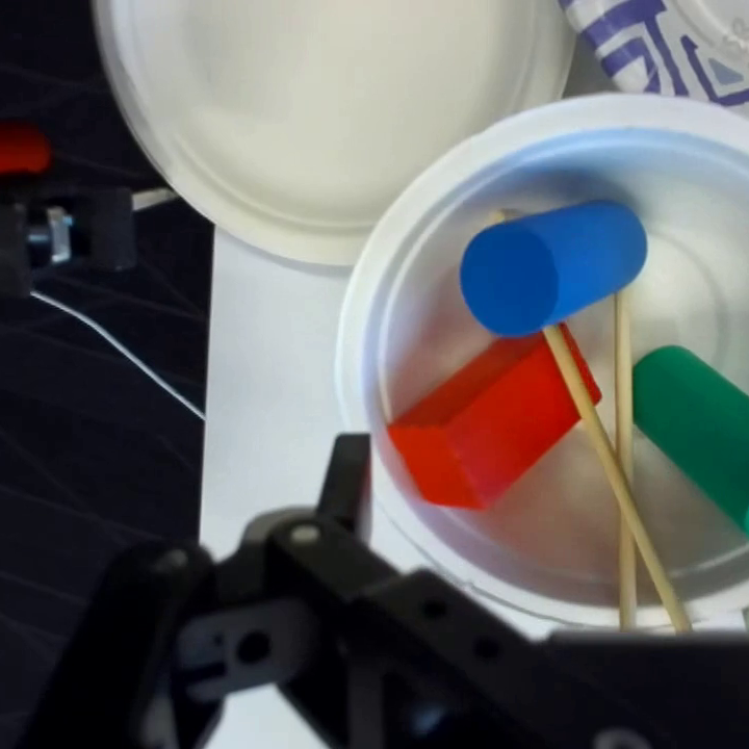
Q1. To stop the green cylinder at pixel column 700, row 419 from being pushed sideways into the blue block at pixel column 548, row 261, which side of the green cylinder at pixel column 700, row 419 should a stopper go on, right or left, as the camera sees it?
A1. left

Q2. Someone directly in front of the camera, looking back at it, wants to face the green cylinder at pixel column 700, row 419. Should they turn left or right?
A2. left

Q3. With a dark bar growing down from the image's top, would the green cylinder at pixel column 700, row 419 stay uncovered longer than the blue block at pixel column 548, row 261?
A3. yes

